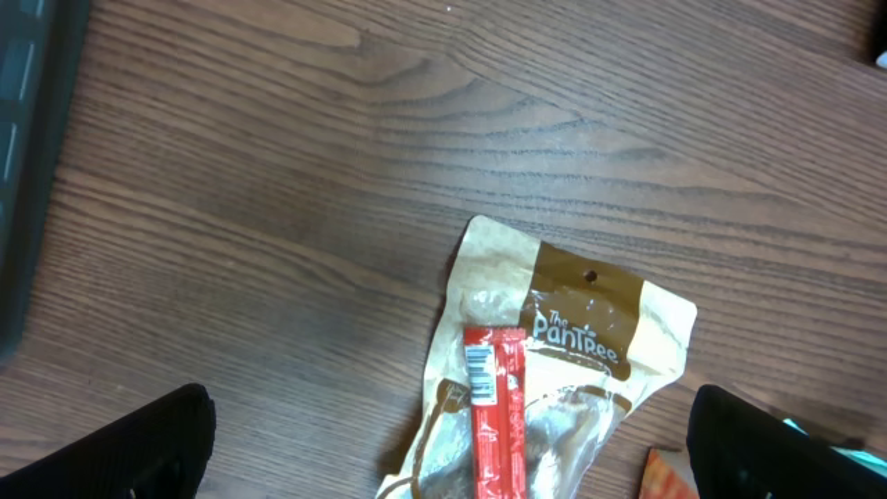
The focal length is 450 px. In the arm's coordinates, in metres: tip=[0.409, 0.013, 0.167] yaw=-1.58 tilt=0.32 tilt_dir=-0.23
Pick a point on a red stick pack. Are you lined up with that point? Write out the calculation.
Red stick pack: pixel (494, 344)
Where the gripper would land: (421, 267)
Offset right in the image ≈ 0.039 m
Offset up in the image ≈ -0.037 m
Image right, in the arm's axes = (cos(yaw), sin(yaw)) = (cos(-1.58), sin(-1.58)) = (-0.009, -1.000)
Image up, in the arm's axes = (-sin(yaw), cos(yaw)) = (1.000, -0.009)
Move = offset right × image right + offset up × image up = 0.039 × (-0.009, -1.000) + (-0.037) × (1.000, -0.009) = (-0.037, -0.039) m
Goal = tip + move = (0.409, 0.013) + (-0.037, -0.039) = (0.372, -0.026) m
Length of the move = √((-0.037)² + (-0.039)²) = 0.054 m
Lined up (within 0.02 m)? 0.054 ≥ 0.02, so no
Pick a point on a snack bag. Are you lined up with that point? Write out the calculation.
Snack bag: pixel (604, 323)
Where the gripper would land: (421, 267)
Offset right in the image ≈ 0.104 m
Offset up in the image ≈ -0.028 m
Image right, in the arm's axes = (cos(yaw), sin(yaw)) = (cos(-1.58), sin(-1.58)) = (-0.009, -1.000)
Image up, in the arm's axes = (-sin(yaw), cos(yaw)) = (1.000, -0.009)
Move = offset right × image right + offset up × image up = 0.104 × (-0.009, -1.000) + (-0.028) × (1.000, -0.009) = (-0.029, -0.104) m
Goal = tip + move = (0.409, 0.013) + (-0.029, -0.104) = (0.380, -0.091) m
Length of the move = √((-0.029)² + (-0.104)²) = 0.108 m
Lined up (within 0.02 m)? 0.108 ≥ 0.02, so no
